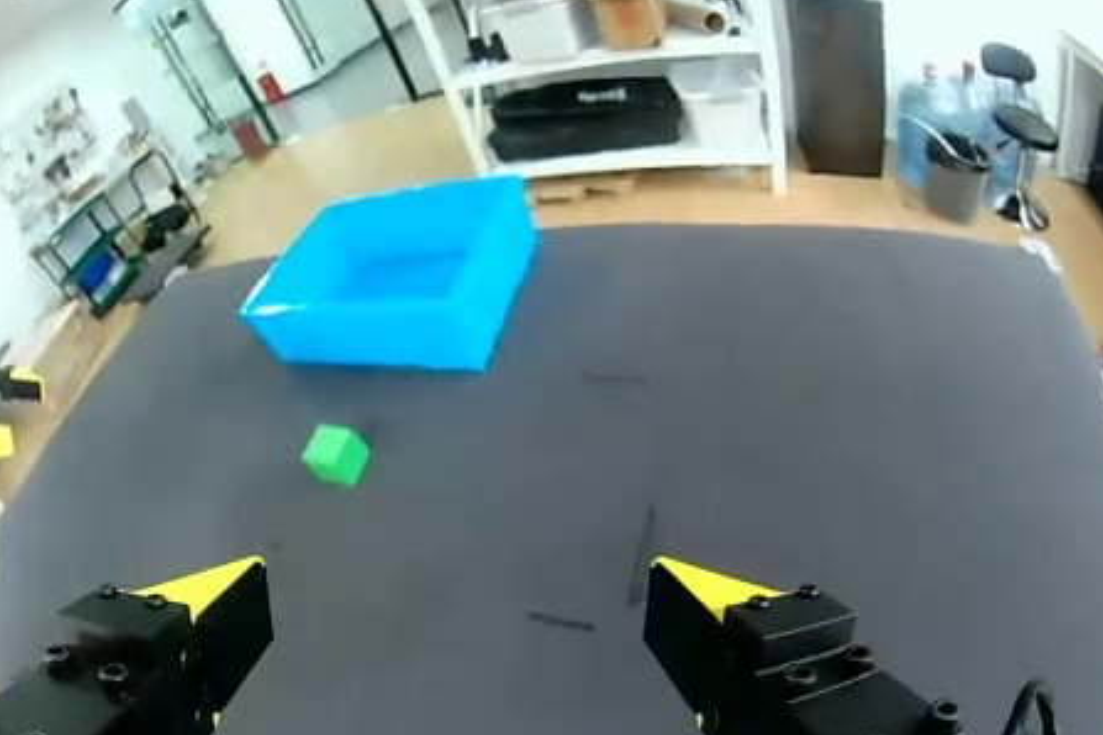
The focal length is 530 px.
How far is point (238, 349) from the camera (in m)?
0.536
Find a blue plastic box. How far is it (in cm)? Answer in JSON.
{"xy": [400, 279], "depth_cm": 50.1}
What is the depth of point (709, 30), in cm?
123.1
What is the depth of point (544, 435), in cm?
33.1
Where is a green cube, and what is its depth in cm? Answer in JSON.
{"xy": [336, 455], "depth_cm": 34.1}
